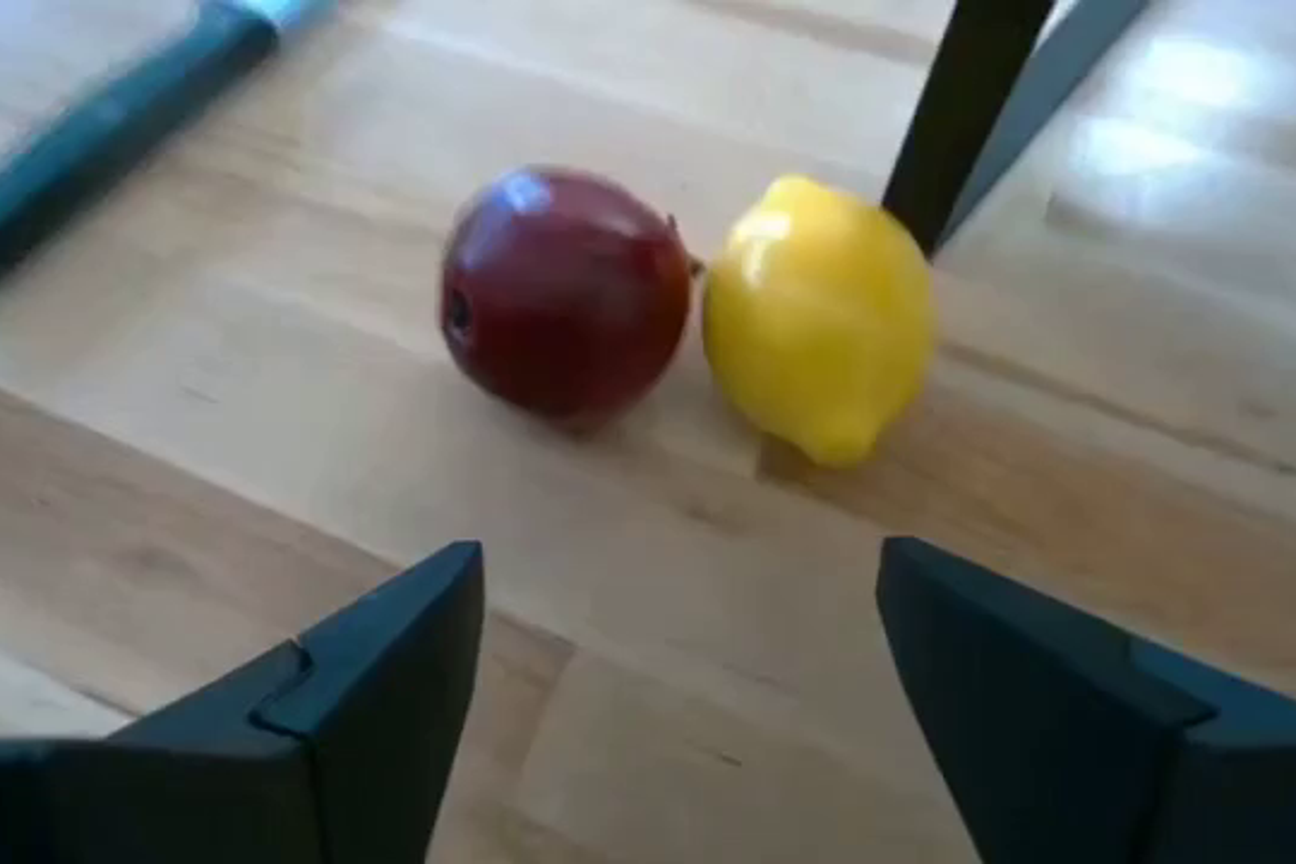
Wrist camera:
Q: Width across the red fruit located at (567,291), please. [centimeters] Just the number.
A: 4.6
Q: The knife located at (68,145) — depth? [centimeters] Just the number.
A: 18.7
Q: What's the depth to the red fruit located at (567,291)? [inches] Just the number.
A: 5.3
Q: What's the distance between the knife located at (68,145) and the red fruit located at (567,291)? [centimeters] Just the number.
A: 14.3
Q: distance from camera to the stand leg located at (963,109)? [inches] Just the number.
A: 5.8
